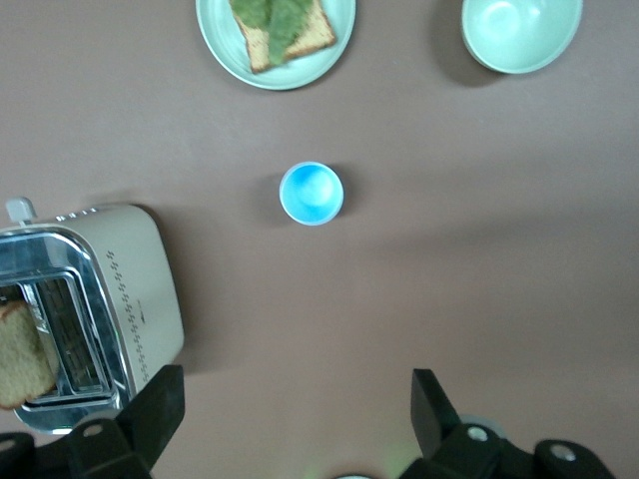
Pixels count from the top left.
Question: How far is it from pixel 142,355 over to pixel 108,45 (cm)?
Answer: It's about 41 cm.

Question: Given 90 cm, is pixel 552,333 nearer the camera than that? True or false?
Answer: True.

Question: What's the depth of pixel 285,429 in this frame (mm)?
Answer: 653 mm or so.

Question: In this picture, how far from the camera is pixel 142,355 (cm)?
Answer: I'd say 47 cm.

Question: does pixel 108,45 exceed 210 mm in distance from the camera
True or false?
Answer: True.

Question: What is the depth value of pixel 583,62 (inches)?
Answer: The camera is 20 in from pixel 583,62.

